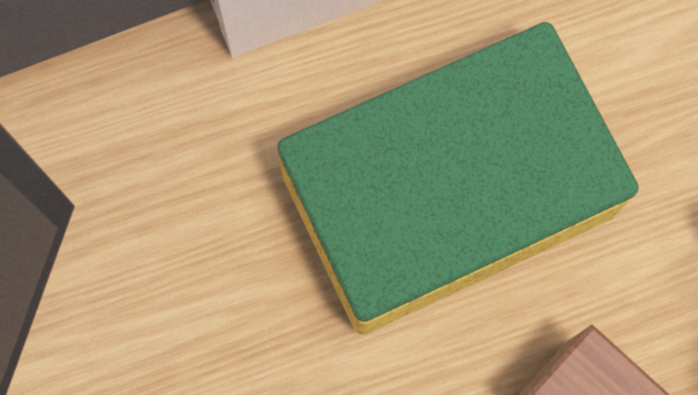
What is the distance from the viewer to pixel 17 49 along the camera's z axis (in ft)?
1.442

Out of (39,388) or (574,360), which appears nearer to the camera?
(574,360)

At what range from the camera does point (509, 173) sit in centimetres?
42.1

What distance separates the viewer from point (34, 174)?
317 mm

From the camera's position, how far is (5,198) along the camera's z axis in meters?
0.299

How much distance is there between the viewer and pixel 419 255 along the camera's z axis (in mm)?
414

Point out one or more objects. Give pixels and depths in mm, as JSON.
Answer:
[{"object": "sponge", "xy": [454, 176], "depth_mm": 420}]

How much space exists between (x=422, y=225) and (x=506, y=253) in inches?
1.14

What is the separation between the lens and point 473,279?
43.7cm

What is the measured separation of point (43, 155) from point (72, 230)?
3.0 centimetres

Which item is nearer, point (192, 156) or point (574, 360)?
point (574, 360)

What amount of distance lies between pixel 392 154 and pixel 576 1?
10.9cm

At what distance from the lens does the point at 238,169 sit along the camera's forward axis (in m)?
0.462

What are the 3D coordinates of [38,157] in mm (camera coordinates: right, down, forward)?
(-113, -15, 463)

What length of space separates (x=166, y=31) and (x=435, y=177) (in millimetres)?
124

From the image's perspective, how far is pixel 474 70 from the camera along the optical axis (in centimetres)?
42.9

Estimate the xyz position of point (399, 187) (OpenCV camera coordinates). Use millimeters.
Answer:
(17, -3, 419)
